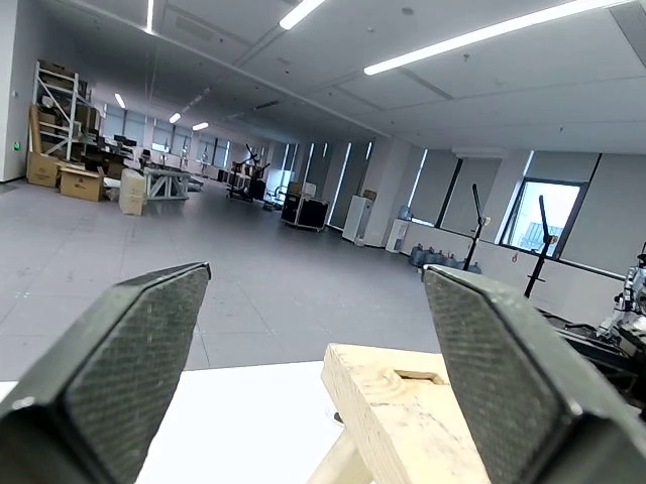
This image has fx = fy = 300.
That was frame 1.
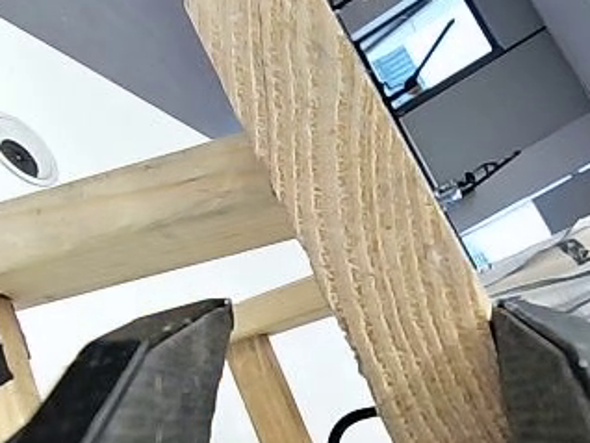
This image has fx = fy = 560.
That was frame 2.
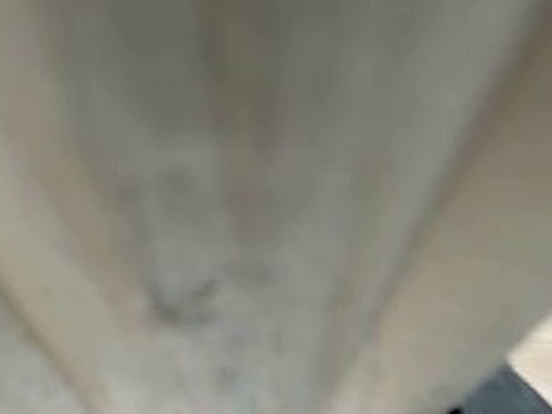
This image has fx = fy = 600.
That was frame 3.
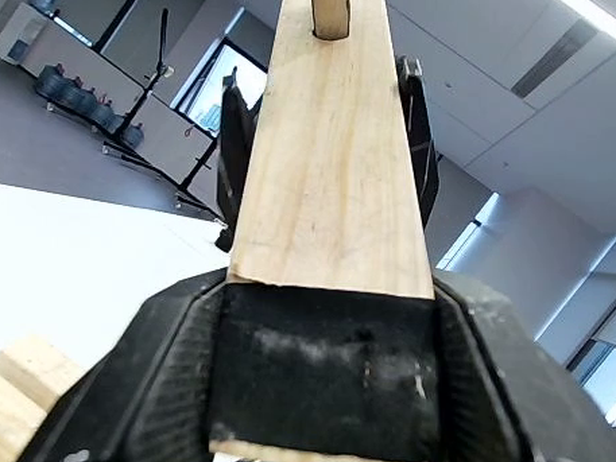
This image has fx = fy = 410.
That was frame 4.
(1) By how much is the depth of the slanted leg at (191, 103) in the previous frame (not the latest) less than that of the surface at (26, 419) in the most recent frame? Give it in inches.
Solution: 8.6
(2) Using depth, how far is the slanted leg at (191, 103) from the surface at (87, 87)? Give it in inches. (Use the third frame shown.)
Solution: 0.3
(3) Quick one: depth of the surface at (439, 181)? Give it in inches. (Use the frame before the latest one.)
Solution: 1.8
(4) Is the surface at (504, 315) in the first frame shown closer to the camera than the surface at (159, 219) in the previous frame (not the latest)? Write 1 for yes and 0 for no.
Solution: 0
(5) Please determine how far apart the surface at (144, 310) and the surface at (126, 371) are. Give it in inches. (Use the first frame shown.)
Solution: 0.5
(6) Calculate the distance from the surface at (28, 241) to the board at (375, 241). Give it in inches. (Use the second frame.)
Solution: 3.4
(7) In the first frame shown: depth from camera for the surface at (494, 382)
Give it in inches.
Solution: 2.9
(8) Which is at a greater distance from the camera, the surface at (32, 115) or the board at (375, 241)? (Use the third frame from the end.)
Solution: surface at (32, 115)
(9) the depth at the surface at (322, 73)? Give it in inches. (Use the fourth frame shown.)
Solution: 5.1
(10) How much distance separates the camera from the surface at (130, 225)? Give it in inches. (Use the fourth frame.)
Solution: 32.0
